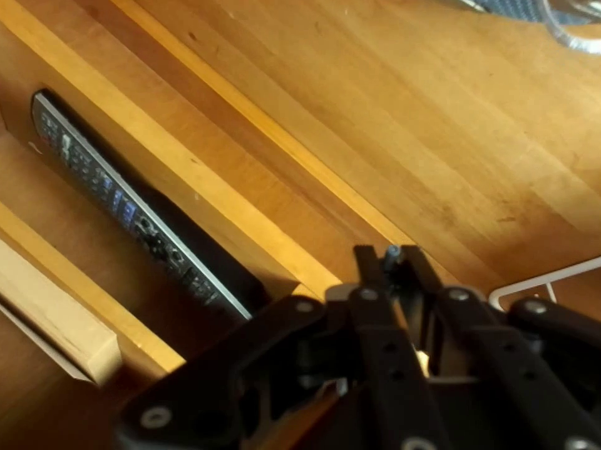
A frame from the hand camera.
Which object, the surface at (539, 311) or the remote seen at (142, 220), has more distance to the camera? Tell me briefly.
The remote seen at (142, 220) is the farther one.
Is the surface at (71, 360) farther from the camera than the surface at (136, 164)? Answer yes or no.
no
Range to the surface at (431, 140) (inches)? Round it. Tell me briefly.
Its depth is about 14 in.
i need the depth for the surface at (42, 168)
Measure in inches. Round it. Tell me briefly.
Approximately 15 in.
